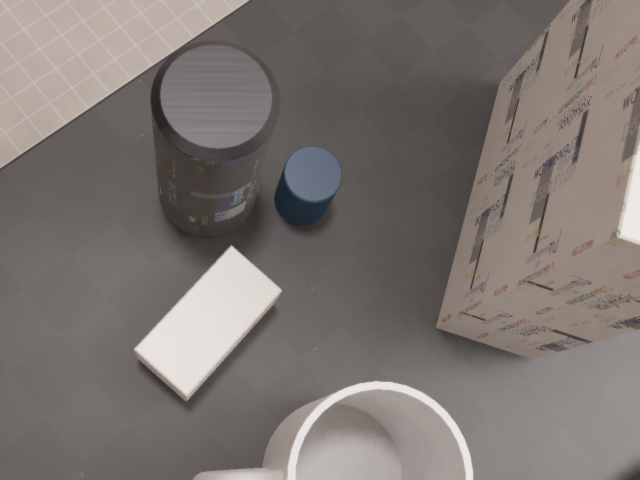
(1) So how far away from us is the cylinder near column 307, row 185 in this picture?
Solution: 17.4 inches
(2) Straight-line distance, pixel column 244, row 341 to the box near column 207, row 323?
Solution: 1.8 inches
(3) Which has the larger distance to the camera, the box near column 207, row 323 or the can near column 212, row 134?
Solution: The box
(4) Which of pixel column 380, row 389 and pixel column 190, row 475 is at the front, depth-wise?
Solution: Pixel column 380, row 389
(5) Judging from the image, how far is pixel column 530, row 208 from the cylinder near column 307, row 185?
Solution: 4.5 inches
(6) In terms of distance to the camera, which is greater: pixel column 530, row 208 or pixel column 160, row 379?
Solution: Pixel column 160, row 379
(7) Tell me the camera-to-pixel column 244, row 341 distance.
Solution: 18.3 inches
